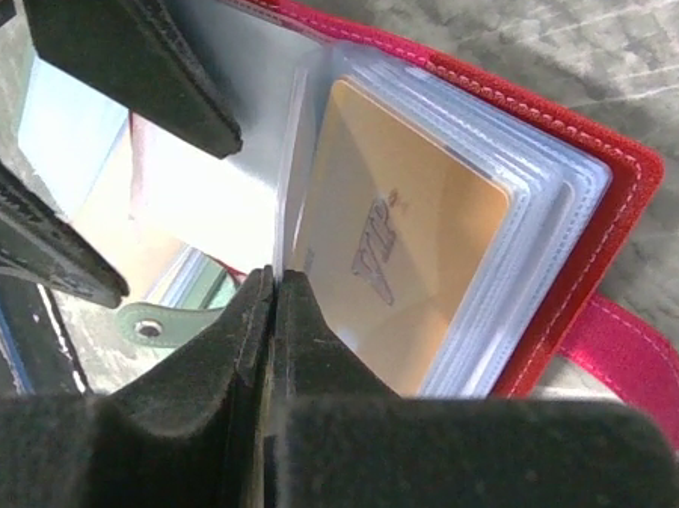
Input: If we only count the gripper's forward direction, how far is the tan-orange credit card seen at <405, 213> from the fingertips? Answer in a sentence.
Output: Only counting the approach direction, the tan-orange credit card seen at <405, 213> is forward of the fingertip plane by 2.3 cm.
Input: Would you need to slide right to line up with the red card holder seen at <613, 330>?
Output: Yes.
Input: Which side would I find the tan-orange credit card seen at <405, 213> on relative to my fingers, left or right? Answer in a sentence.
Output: Aligning the TCP with the tan-orange credit card seen at <405, 213> requires a shift to the right.
